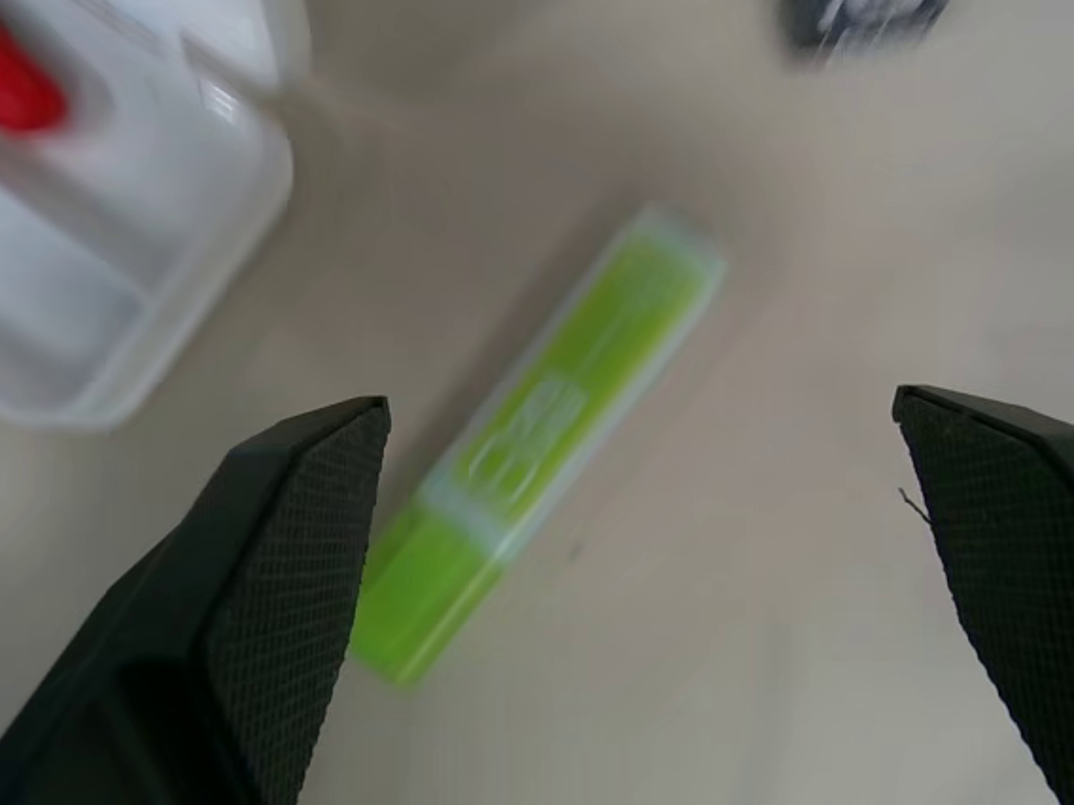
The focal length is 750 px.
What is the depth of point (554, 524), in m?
0.172
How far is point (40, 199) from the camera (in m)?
0.179
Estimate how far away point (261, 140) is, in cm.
18.2
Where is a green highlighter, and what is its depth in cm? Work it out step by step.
Pixel: (503, 475)
Opposite edges: (480, 409), (572, 481)
Apparent size = sqrt((572 - 480)**2 + (481 - 409)**2) = 117 px
Real size ~ 2.6 cm
Distance = focal length * real size / apparent size = 750 * 2.6 / 117 = 16.7 cm
